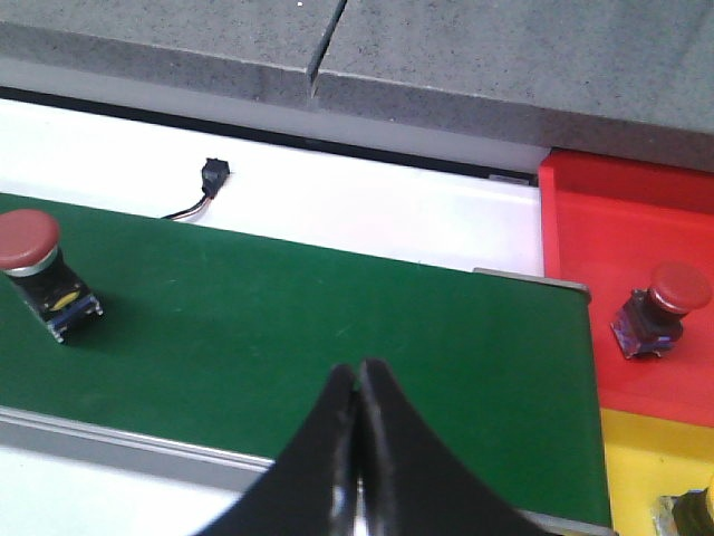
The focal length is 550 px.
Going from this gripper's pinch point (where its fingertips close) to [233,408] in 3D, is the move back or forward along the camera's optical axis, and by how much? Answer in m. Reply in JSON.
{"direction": "forward", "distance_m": 0.188}

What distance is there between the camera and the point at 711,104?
46.7 cm

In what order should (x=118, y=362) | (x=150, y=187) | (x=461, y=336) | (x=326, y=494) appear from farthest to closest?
(x=150, y=187) > (x=461, y=336) > (x=118, y=362) > (x=326, y=494)

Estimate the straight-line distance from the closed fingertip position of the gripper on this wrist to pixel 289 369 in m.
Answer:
0.211

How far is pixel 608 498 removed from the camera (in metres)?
0.287

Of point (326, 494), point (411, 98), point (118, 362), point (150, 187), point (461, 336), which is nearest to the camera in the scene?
point (326, 494)

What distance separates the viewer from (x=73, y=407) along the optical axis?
30.0 centimetres

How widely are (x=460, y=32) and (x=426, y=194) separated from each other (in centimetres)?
15.5

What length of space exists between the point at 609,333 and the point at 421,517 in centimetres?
41.5

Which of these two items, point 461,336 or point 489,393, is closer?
point 489,393

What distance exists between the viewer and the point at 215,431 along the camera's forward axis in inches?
11.65

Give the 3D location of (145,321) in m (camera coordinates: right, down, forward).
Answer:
(-0.126, 0.040, 0.336)

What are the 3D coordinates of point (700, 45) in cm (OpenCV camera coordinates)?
(33.2, -20.1, 53.0)

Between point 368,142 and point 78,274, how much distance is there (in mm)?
291

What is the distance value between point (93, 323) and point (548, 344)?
27.7 cm

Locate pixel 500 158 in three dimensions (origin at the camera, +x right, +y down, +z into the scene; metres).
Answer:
(0.139, -0.091, 0.520)

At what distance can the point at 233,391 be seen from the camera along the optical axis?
0.311 meters

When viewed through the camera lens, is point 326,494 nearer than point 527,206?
Yes

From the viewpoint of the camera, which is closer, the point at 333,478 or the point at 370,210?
the point at 333,478

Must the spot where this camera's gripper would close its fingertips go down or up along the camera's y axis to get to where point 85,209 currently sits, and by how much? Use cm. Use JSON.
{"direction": "up", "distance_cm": 6.4}

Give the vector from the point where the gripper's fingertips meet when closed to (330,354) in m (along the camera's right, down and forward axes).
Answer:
(-0.017, 0.028, 0.212)

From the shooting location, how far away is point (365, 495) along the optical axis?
0.096 metres

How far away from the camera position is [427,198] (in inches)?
20.13

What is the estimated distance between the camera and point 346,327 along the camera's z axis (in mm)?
340

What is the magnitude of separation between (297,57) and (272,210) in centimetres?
13.4

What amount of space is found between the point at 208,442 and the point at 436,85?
1.082ft

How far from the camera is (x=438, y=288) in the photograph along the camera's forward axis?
36.2cm
